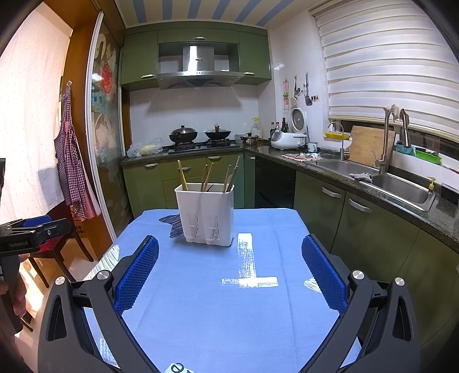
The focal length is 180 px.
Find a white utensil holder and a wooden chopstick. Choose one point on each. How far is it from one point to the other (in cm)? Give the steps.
White utensil holder: at (206, 213), depth ~ 43.3 cm
Wooden chopstick: at (182, 176), depth ~ 47.2 cm
Difference across the image ~ 11.6 cm
Depth difference = 47.2 - 43.3 = 3.9 cm
Distance = sqrt(difference across the image**2 + depth difference**2) = sqrt(11.6**2 + 3.9**2) = 12.2 cm
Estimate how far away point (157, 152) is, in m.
1.839
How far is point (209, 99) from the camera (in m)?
2.096
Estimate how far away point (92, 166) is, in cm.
95.3
